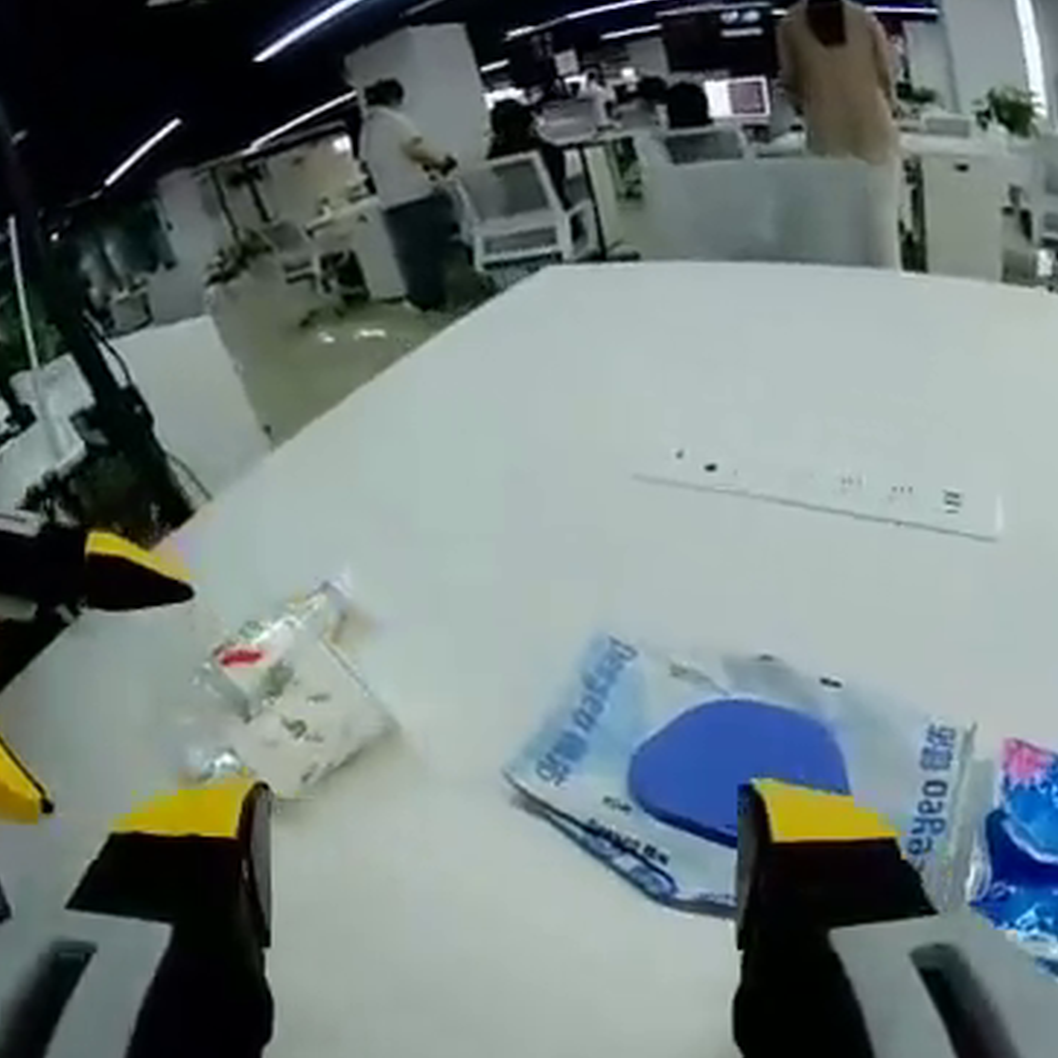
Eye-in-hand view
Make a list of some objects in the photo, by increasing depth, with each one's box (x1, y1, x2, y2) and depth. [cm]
1. wet wipes packet: [504, 632, 973, 909], 30.5 cm
2. clear plastic packet: [178, 580, 393, 799], 30.7 cm
3. white power strip: [635, 446, 1003, 542], 40.0 cm
4. white office chair: [647, 154, 901, 268], 88.4 cm
5. white office chair: [659, 125, 749, 166], 216.9 cm
6. white office chair: [452, 152, 592, 274], 266.5 cm
7. white office chair: [265, 219, 326, 291], 458.7 cm
8. green potted plant: [207, 233, 271, 283], 499.7 cm

